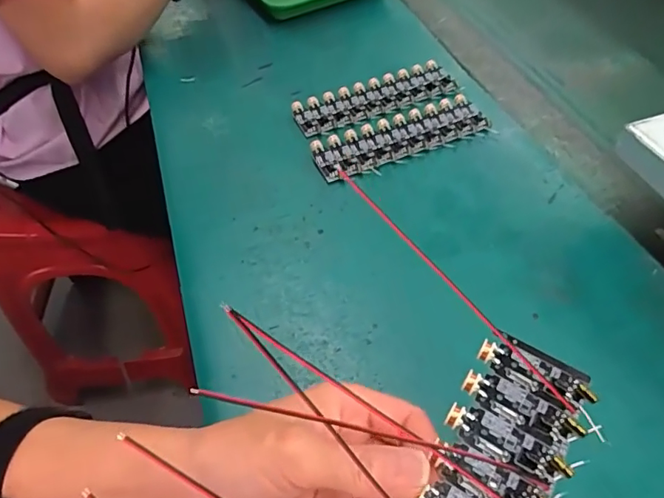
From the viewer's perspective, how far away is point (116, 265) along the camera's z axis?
2.578 feet

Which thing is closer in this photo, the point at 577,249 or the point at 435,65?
the point at 577,249

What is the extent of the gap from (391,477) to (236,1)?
1.904 feet

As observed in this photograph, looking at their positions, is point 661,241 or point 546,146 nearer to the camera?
point 661,241

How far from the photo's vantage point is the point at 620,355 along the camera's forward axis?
294mm

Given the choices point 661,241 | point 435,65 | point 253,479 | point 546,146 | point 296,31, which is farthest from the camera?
point 296,31

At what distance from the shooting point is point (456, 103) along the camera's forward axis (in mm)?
451

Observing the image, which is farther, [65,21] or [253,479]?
[65,21]

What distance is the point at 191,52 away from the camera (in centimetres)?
55.4

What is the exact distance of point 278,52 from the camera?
532 millimetres

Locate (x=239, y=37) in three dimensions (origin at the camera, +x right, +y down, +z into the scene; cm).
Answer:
(-10.3, -23.7, 55.6)

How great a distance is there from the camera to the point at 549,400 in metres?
0.197

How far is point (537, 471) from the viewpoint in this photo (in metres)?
0.182

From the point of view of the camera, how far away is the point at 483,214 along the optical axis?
369mm

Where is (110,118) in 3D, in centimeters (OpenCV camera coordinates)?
(-27.1, -16.0, 61.0)

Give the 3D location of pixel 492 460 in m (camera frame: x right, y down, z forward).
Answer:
(0.059, 0.079, 0.185)

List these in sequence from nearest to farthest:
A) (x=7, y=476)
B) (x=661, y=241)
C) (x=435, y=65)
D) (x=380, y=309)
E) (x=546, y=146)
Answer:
1. (x=7, y=476)
2. (x=380, y=309)
3. (x=661, y=241)
4. (x=546, y=146)
5. (x=435, y=65)

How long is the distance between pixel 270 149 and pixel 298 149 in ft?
0.090

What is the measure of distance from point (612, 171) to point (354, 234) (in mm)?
222

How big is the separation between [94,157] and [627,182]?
0.592 metres

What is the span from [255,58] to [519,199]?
31.2 centimetres

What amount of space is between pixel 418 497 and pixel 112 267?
72.3cm

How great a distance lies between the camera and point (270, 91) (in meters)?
0.490
